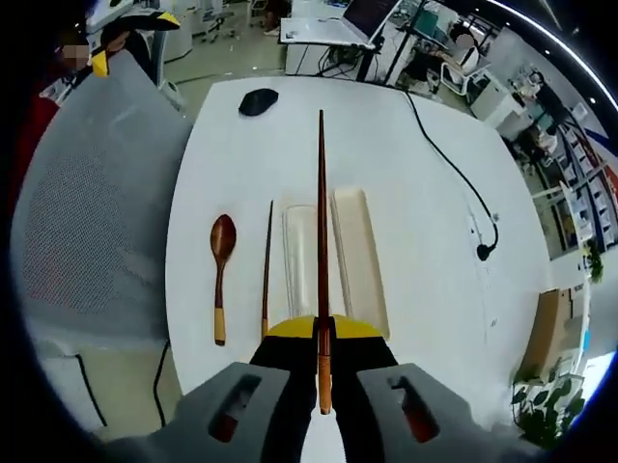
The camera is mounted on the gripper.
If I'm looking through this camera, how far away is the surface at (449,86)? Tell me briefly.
The estimated depth of the surface at (449,86) from the camera is 151 centimetres.
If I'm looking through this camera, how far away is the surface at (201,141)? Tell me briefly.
The estimated depth of the surface at (201,141) from the camera is 34 centimetres.
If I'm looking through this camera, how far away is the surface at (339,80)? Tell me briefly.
The estimated depth of the surface at (339,80) from the camera is 49 centimetres.
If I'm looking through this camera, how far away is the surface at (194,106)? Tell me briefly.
The estimated depth of the surface at (194,106) from the camera is 143 centimetres.
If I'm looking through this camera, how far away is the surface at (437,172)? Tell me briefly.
The estimated depth of the surface at (437,172) from the camera is 41 centimetres.
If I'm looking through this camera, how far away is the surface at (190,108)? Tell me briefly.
The estimated depth of the surface at (190,108) from the camera is 142 centimetres.
